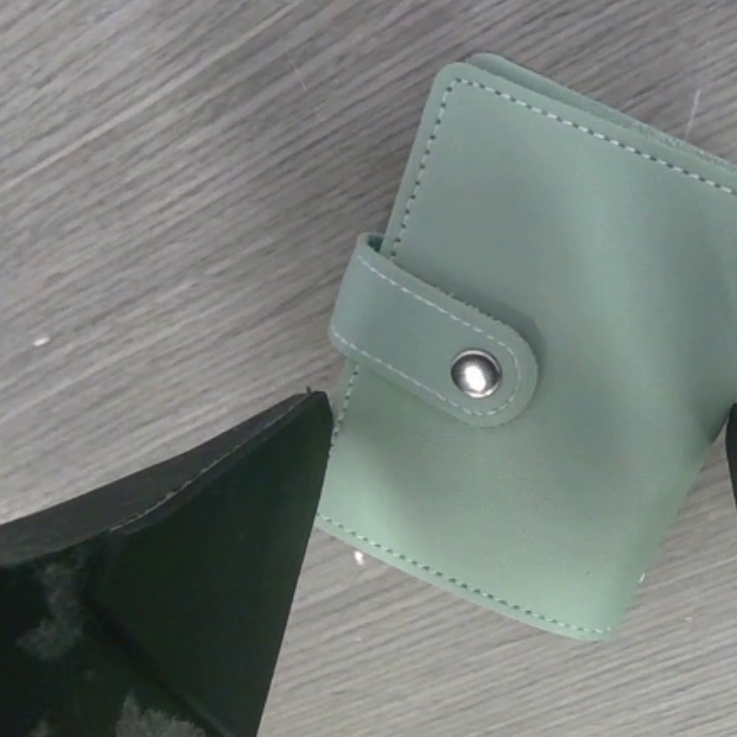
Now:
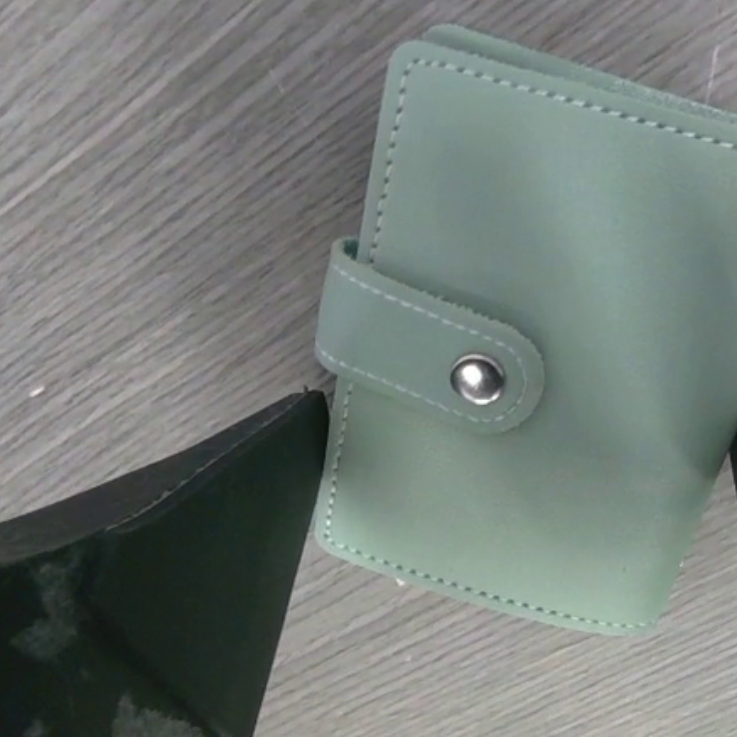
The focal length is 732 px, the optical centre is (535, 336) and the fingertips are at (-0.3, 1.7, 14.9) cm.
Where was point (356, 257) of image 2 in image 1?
[379, 249]
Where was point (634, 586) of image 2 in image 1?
[598, 587]
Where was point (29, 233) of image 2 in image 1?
[56, 193]
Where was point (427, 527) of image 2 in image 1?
[410, 509]
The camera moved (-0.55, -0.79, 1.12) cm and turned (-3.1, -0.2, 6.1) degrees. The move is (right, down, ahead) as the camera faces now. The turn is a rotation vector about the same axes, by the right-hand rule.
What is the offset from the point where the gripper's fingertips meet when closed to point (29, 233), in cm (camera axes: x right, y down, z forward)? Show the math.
In image 1: (56, 193)
Lens distortion: small
With the camera's turn undone = (56, 193) rotated by (3.1, 0.2, -6.1) degrees = (40, 204)
Parallax in y = 204 - 233 = -29 px
Pixels from centre = 204 - 336 = -132 px
Depth = (focal length * move down - pixels from centre * move ahead) / parallax = (732 * (-0.79) - (-132) * 1.12) / (-29) = (-578.28 - (-147.84)) / (-29) = -430.44 / (-29) = 14.8 cm
Right of the camera ≈ -10.4 cm
Down from the camera ≈ -2.1 cm
From the fingertips = (right, down, depth) - fingertips = (-10.4, -2.1, 14.8) - (-0.3, 1.7, 14.9) = (-10.1, -3.8, -0.1) cm
Between the fingers? no
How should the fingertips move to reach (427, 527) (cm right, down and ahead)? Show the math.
In image 1: (410, 509)
Lens distortion: small
With the camera's turn undone = (410, 509) rotated by (3.1, 0.2, -6.1) degrees = (431, 480)
Parallax in y = 480 - 527 = -47 px
Pixels from centre = 480 - 336 = 144 px
Depth = (focal length * move down - pixels from centre * move ahead) / parallax = (732 * (-0.79) - 144 * 1.12) / (-47) = (-578.28 - 161.28) / (-47) = -739.56 / (-47) = 15.7 cm
Right of the camera = (x - centre x) * depth / focal length = (427 - 535) * 15.7 / 732 = -2.3 cm
Down from the camera = (y - centre y) * depth / focal length = (527 - 336) * 15.7 / 732 = 4.1 cm
From the fingertips = (right, down, depth) - fingertips = (-2.3, 4.1, 15.7) - (-0.3, 1.7, 14.9) = (-2.0, 2.4, 0.8) cm
Between the fingers? no
